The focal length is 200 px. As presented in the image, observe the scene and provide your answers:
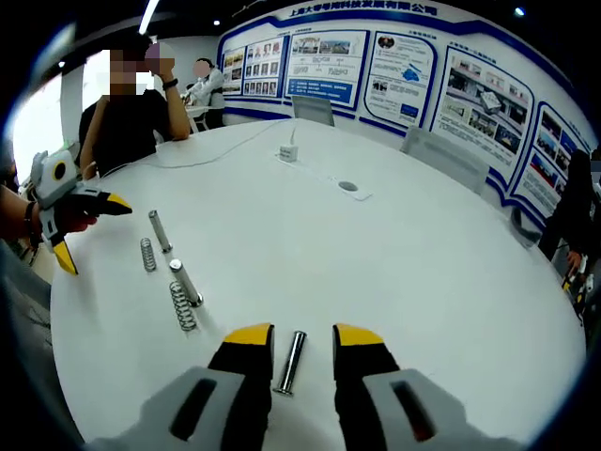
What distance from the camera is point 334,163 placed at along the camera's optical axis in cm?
48.7

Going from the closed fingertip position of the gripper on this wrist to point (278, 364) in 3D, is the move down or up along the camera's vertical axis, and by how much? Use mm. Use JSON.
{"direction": "down", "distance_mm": 46}

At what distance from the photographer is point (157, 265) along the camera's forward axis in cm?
18.8

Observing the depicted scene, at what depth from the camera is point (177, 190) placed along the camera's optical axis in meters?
0.315

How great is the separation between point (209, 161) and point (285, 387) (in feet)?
1.564

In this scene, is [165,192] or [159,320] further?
[165,192]

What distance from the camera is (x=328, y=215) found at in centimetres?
30.2

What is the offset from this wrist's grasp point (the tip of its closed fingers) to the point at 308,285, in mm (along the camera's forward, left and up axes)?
(76, 0, 7)

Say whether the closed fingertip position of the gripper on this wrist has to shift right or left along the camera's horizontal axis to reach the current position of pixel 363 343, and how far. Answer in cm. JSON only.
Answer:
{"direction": "right", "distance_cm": 2.5}

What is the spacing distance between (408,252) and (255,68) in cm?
364.4

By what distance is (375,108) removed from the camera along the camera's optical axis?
166.2 cm

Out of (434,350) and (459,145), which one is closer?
(434,350)

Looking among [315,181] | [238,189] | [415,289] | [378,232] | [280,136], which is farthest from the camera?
[280,136]

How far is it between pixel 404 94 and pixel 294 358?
212.1cm

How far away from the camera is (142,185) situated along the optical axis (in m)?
0.322

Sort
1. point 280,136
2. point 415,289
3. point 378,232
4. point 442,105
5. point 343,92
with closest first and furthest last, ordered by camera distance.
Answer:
point 415,289 < point 378,232 < point 280,136 < point 442,105 < point 343,92

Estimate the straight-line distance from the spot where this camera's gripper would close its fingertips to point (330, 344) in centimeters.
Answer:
5.0

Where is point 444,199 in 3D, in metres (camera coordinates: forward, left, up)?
(0.444, -0.388, 0.091)

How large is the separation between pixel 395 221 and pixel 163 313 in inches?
13.96

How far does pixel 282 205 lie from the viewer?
12.10 inches

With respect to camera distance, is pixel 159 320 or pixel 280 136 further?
pixel 280 136

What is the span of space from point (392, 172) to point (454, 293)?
40.3 cm

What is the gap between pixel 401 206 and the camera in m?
0.362

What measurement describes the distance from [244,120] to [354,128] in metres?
2.306

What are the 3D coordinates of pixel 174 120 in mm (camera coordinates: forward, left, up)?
(518, 471, 405)

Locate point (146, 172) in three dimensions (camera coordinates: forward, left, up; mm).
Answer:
(370, 401, 154)

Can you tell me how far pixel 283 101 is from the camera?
7.885 ft
